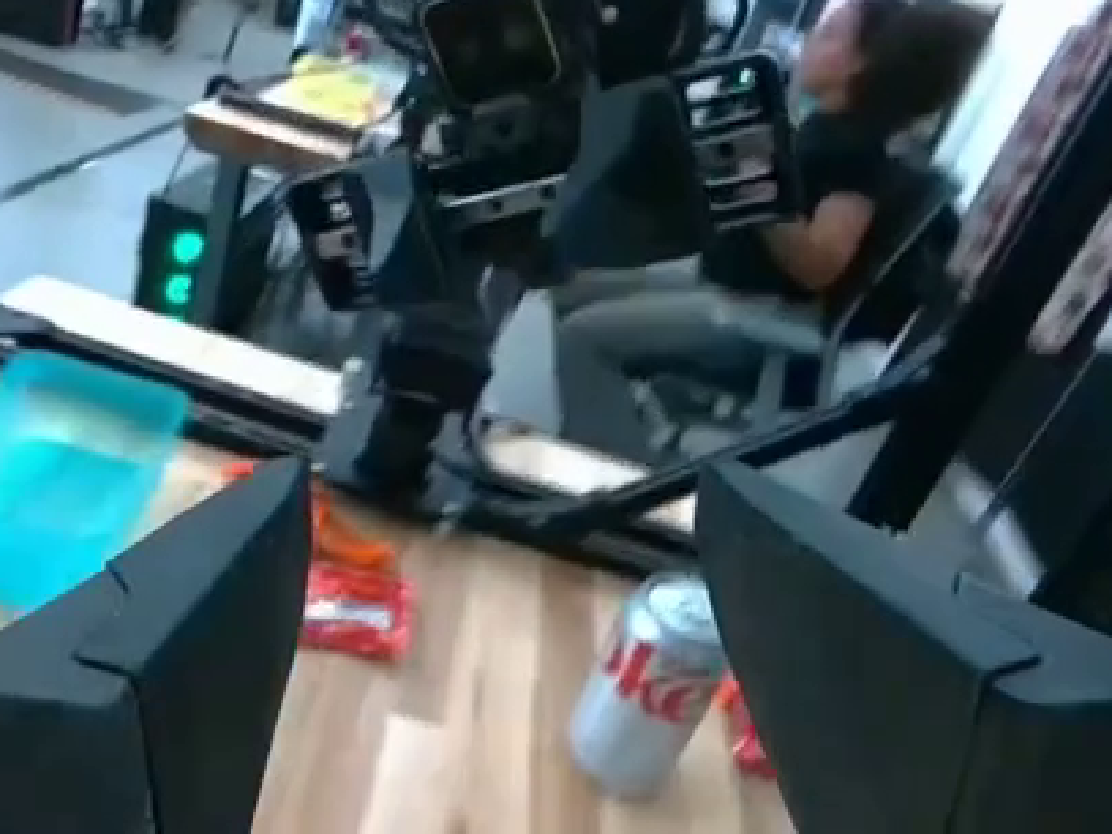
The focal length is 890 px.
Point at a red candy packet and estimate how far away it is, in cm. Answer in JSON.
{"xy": [358, 600], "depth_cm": 59.5}
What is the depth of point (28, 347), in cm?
75.2
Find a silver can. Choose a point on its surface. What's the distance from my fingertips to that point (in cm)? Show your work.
Where the fingertips would meet: at (515, 505), depth: about 11.0 cm
Silver can: at (650, 693), depth: about 48.4 cm
Forward = object depth - fingertip depth = 48.4 - 11.0 = 37.4 cm
Right of the fingertips: about 10.9 cm
Down from the fingertips: about 16.9 cm
Distance = sqrt(forward^2 + right^2 + down^2) = sqrt(37.4^2 + 10.9^2 + 16.9^2) = 42.5 cm
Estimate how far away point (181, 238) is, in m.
2.229
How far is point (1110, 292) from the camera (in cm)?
287.2
